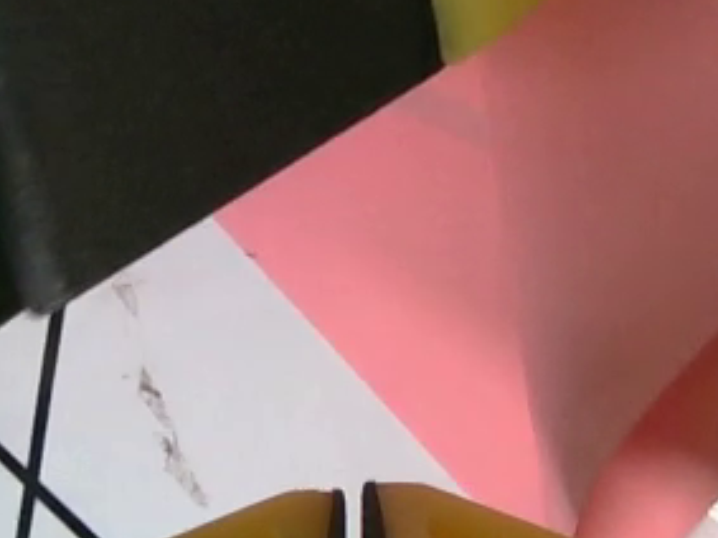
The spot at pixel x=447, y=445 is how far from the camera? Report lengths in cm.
approx. 13.2 centimetres
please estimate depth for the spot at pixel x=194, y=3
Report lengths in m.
approx. 0.062 metres
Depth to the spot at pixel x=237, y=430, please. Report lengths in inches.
approx. 6.1 inches
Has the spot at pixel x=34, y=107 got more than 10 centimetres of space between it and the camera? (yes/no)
no
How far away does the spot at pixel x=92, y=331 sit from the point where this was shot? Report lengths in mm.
approx. 173 millimetres
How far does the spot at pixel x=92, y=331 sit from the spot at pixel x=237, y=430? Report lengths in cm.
approx. 3.5 centimetres
